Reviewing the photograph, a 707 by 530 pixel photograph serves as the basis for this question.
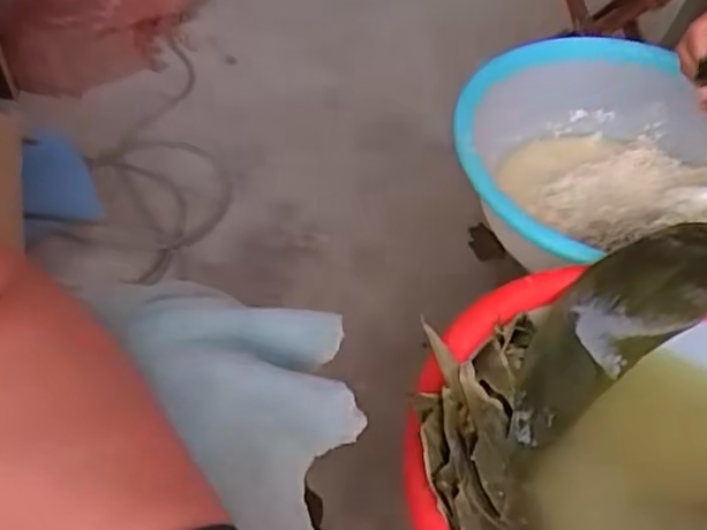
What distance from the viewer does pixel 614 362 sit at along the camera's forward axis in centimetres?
62.1

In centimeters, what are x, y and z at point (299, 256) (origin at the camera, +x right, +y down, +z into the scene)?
(-8.3, -1.3, 113.2)

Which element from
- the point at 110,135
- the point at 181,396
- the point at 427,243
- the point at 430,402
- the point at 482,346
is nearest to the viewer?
the point at 181,396

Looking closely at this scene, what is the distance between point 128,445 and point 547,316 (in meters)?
0.411

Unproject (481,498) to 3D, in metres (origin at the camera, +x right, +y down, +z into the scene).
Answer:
(0.095, 0.173, 0.541)

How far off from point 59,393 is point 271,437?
0.126 meters

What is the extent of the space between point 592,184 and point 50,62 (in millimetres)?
1071

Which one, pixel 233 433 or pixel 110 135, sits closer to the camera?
pixel 233 433

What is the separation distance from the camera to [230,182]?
4.126ft

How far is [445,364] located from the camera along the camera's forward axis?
0.547 m

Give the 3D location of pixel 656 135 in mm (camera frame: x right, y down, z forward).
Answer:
(376, -161, 895)

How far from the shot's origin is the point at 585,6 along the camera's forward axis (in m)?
1.264

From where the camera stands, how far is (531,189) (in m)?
0.847

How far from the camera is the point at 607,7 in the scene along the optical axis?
126.3cm

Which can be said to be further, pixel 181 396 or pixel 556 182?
pixel 556 182

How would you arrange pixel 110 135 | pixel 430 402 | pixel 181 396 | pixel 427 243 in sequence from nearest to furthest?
pixel 181 396 < pixel 430 402 < pixel 427 243 < pixel 110 135

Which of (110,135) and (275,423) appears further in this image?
(110,135)

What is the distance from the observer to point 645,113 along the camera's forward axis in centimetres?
87.9

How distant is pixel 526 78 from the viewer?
34.43 inches

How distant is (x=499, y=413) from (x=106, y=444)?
1.229 ft

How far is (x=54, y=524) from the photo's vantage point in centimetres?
26.8

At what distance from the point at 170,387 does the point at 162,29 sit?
1331mm

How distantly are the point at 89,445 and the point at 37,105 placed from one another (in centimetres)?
133.3
